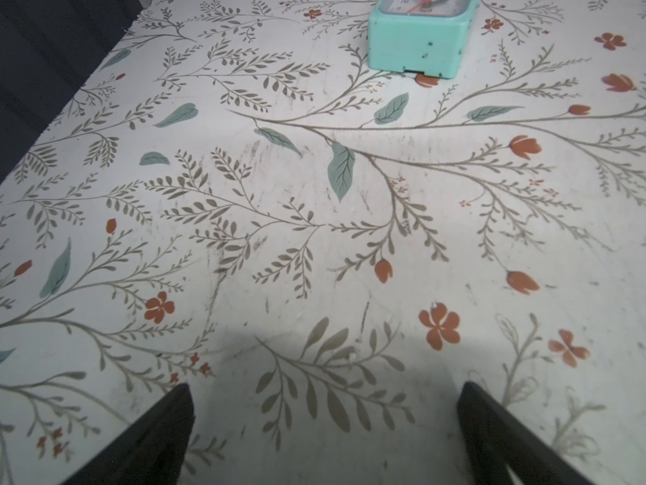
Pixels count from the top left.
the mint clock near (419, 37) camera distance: 162 mm.
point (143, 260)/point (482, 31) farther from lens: Point (482, 31).
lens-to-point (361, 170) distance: 152 mm.
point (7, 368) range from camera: 127 mm.
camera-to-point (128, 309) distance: 132 mm.
